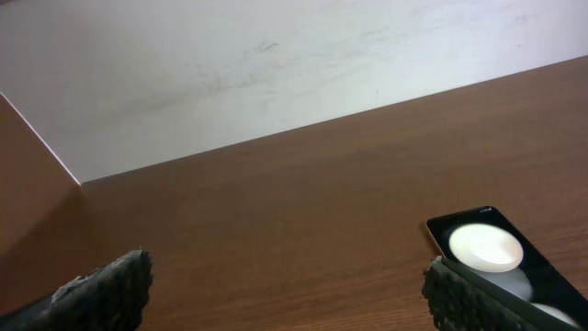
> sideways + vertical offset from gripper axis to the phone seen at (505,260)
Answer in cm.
18.0 centimetres to the right, 11.0 centimetres down
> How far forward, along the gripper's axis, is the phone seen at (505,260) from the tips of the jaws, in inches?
4.7 inches
